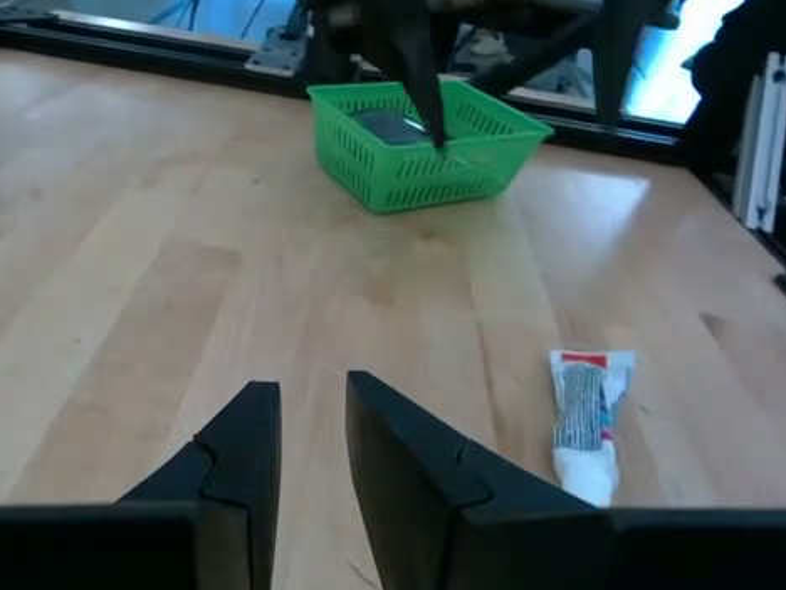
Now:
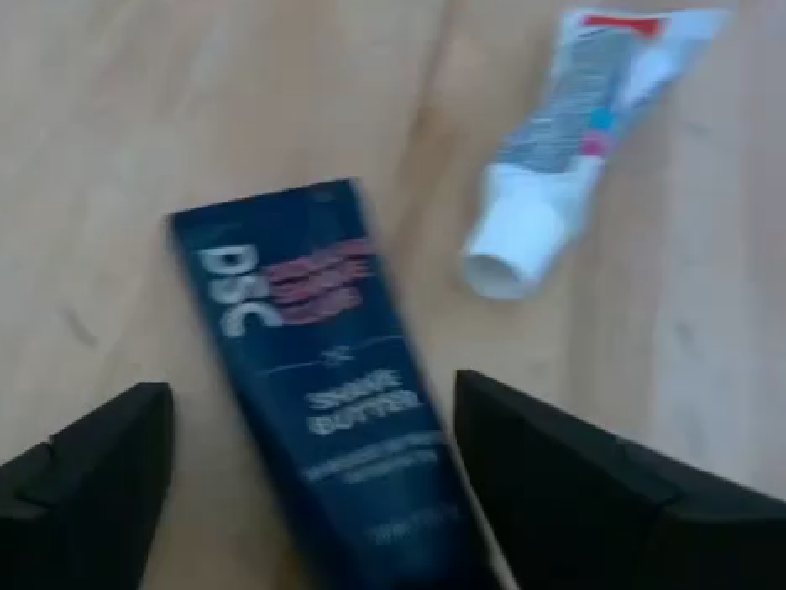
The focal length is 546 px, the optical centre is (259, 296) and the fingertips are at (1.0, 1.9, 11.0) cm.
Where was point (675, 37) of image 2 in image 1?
[617, 366]
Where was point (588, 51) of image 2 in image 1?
[574, 377]
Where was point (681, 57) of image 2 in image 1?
[626, 378]
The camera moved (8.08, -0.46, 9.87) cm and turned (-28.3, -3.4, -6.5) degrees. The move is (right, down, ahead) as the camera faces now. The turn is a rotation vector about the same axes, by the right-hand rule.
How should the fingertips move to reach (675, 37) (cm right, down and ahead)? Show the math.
In image 1: (617, 366)
Lens distortion: small
With the camera's turn undone = (617, 366) rotated by (28.3, 3.4, 6.5) degrees = (687, 132)
Parallax in y = 132 - 37 = 95 px
Pixels from centre = 132 - 296 = -164 px
Depth = (focal length × move down - pixels from centre × move ahead) / parallax = (546 × (-0.46) - (-164) × 9.87) / 95 = (-251.16 - (-1618.68)) / 95 = 1367.52 / 95 = 14.4 cm
Right of the camera = (x - centre x) × depth / focal length = (675 - 259) × 14.4 / 546 = 11.0 cm
Down from the camera = (y - centre y) × depth / focal length = (37 - 296) × 14.4 / 546 = -6.8 cm
Offset = (right, down, depth) - fingertips = (11.0, -6.8, 14.4) - (1.0, 1.9, 11.0) = (10.0, -8.7, 3.4) cm
Between the fingers? no
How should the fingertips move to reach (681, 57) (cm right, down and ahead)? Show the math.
In image 1: (626, 378)
Lens distortion: small
With the camera's turn undone = (626, 378) rotated by (28.3, 3.4, 6.5) degrees = (691, 146)
Parallax in y = 146 - 57 = 89 px
Pixels from centre = 146 - 296 = -150 px
Depth = (focal length × move down - pixels from centre × move ahead) / parallax = (546 × (-0.46) - (-150) × 9.87) / 89 = (-251.16 - (-1480.5)) / 89 = 1229.34 / 89 = 13.8 cm
Right of the camera = (x - centre x) × depth / focal length = (681 - 259) × 13.8 / 546 = 10.7 cm
Down from the camera = (y - centre y) × depth / focal length = (57 - 296) × 13.8 / 546 = -6.0 cm
Offset = (right, down, depth) - fingertips = (10.7, -6.0, 13.8) - (1.0, 1.9, 11.0) = (9.7, -7.9, 2.8) cm
Between the fingers? no
